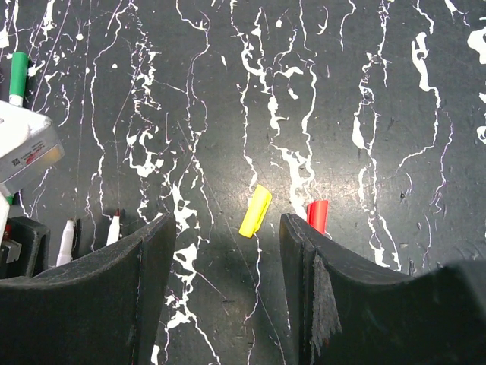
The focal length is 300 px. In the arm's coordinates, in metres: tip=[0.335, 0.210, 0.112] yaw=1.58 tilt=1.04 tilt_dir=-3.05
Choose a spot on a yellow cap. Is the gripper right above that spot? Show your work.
Yellow cap: pixel (262, 197)
Spot straight below the gripper: (246, 223)
Offset right in the picture ≈ 0.013 m
Offset up in the picture ≈ 0.020 m
Picture right, in the arm's axes = (cos(yaw), sin(yaw)) = (cos(1.58), sin(1.58)) = (-0.009, 1.000)
Picture up, in the arm's axes = (-sin(yaw), cos(yaw)) = (-1.000, -0.009)
Move = offset right × picture right + offset up × picture up = 0.013 × (-0.009, 1.000) + 0.020 × (-1.000, -0.009) = (-0.020, 0.013) m
Goal = tip + move = (0.335, 0.210) + (-0.020, 0.013) = (0.315, 0.223) m
Distance to move = √((-0.020)² + 0.013²) = 0.024 m
Lined up (within 0.02 m)? 0.024 ≥ 0.02, so no
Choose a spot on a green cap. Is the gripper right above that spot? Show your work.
Green cap: pixel (19, 58)
Spot straight below the gripper: (246, 223)
Offset right in the picture ≈ -0.210 m
Offset up in the picture ≈ 0.152 m
Picture right, in the arm's axes = (cos(yaw), sin(yaw)) = (cos(1.58), sin(1.58)) = (-0.009, 1.000)
Picture up, in the arm's axes = (-sin(yaw), cos(yaw)) = (-1.000, -0.009)
Move = offset right × picture right + offset up × picture up = -0.210 × (-0.009, 1.000) + 0.152 × (-1.000, -0.009) = (-0.150, -0.211) m
Goal = tip + move = (0.335, 0.210) + (-0.150, -0.211) = (0.185, -0.001) m
Distance to move = √((-0.150)² + (-0.211)²) = 0.259 m
Lined up (within 0.02 m)? 0.259 ≥ 0.02, so no
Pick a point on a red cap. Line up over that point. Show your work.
Red cap: pixel (317, 208)
Spot straight below the gripper: (246, 223)
Offset right in the picture ≈ 0.055 m
Offset up in the picture ≈ 0.010 m
Picture right, in the arm's axes = (cos(yaw), sin(yaw)) = (cos(1.58), sin(1.58)) = (-0.009, 1.000)
Picture up, in the arm's axes = (-sin(yaw), cos(yaw)) = (-1.000, -0.009)
Move = offset right × picture right + offset up × picture up = 0.055 × (-0.009, 1.000) + 0.010 × (-1.000, -0.009) = (-0.010, 0.055) m
Goal = tip + move = (0.335, 0.210) + (-0.010, 0.055) = (0.325, 0.265) m
Distance to move = √((-0.010)² + 0.055²) = 0.056 m
Lined up to begin with (within 0.02 m)? 0.056 ≥ 0.02, so no
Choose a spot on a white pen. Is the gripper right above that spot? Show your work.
White pen: pixel (64, 247)
Spot straight below the gripper: (246, 223)
Offset right in the picture ≈ -0.158 m
Offset up in the picture ≈ -0.020 m
Picture right, in the arm's axes = (cos(yaw), sin(yaw)) = (cos(1.58), sin(1.58)) = (-0.009, 1.000)
Picture up, in the arm's axes = (-sin(yaw), cos(yaw)) = (-1.000, -0.009)
Move = offset right × picture right + offset up × picture up = -0.158 × (-0.009, 1.000) + (-0.020) × (-1.000, -0.009) = (0.021, -0.158) m
Goal = tip + move = (0.335, 0.210) + (0.021, -0.158) = (0.356, 0.052) m
Distance to move = √(0.021² + (-0.158)²) = 0.159 m
Lined up (within 0.02 m)? 0.159 ≥ 0.02, so no
